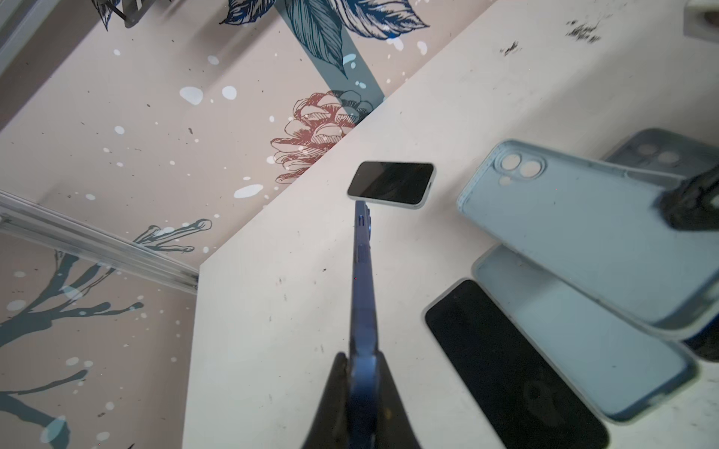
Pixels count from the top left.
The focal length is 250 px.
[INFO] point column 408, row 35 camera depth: 51.0 cm
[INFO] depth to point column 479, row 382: 23.2 cm
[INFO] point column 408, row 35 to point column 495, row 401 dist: 57.3 cm
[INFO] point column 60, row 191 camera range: 45.6 cm
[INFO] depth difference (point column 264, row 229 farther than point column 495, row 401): 33.8 cm
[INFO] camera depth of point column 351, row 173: 48.9 cm
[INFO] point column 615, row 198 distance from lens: 15.6 cm
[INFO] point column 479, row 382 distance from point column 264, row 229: 46.9 cm
